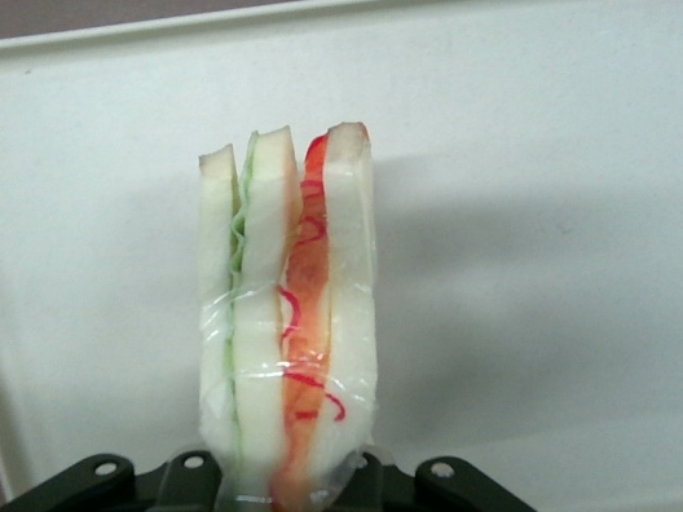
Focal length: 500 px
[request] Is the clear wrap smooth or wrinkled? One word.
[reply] Wrinkled
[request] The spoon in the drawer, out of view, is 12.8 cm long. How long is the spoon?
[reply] The spoon is 12.8 cm long.
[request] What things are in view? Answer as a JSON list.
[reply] ["sandwich", "white tray", "black gripper"]
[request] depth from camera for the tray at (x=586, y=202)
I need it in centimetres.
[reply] 23.0 cm.
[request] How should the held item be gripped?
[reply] Gently, without squashing it
